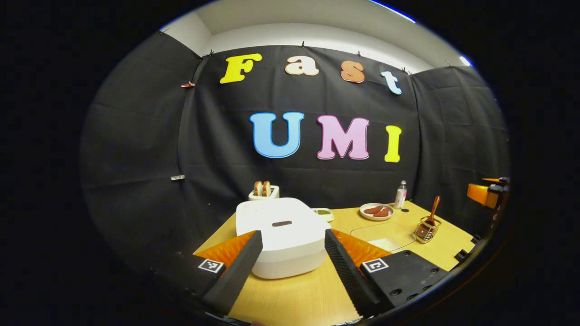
Input: Estimate the distance between the camera and the white rice cooker near (283, 235). Give it in millimeters. A rough figure will do.
Output: 276
Input: Camera-to-pixel (239, 265) range (millimeters)? A rough figure will do.
Output: 76
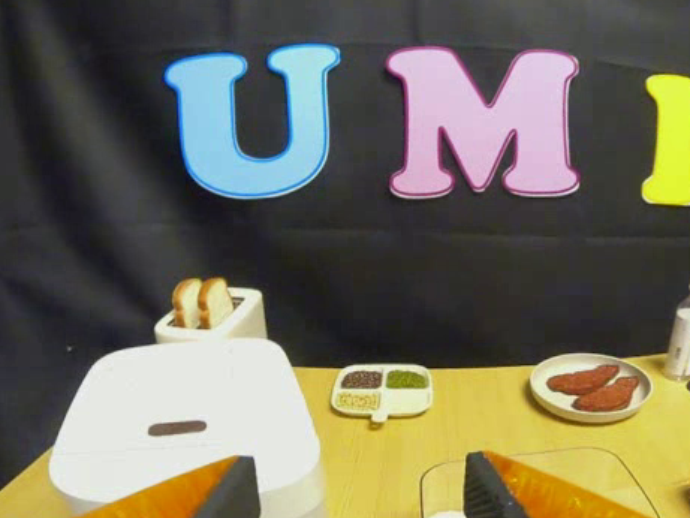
Input: Estimate the distance between the camera and the bottle near (689, 328). Give it in millimeters. A rough figure will do.
Output: 620
Input: Camera-to-pixel (211, 512) range (millimeters)? A rough figure will do.
Output: 104
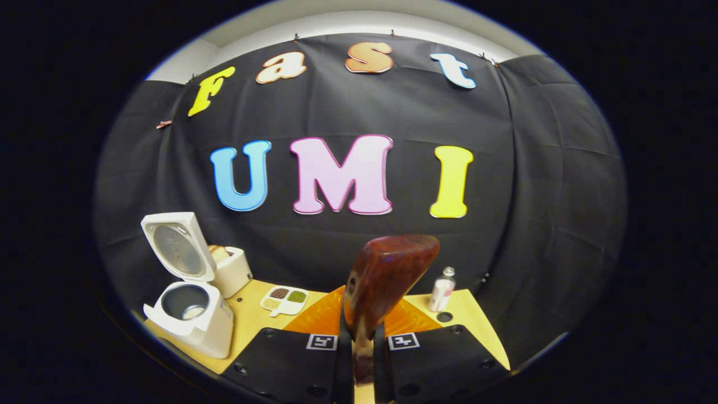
Input: Estimate the distance between the camera and pixel (240, 294). Give it in millimeters. A rough figure will do.
Output: 518
Input: Camera-to-spoon near (387, 280) range (millimeters)? A rough figure will do.
Output: 63
